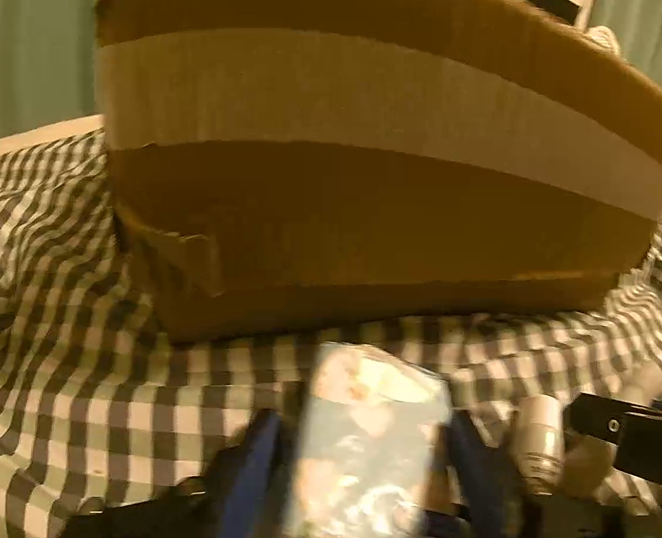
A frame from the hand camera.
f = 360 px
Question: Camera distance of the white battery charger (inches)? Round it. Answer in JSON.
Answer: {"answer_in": null}

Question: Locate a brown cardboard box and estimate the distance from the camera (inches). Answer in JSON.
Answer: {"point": [376, 158], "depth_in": 4}

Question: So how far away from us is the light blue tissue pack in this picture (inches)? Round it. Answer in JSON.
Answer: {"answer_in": 4}

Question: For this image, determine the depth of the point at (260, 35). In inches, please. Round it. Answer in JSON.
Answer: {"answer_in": 3}

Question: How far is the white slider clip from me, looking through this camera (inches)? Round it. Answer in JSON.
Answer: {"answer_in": null}

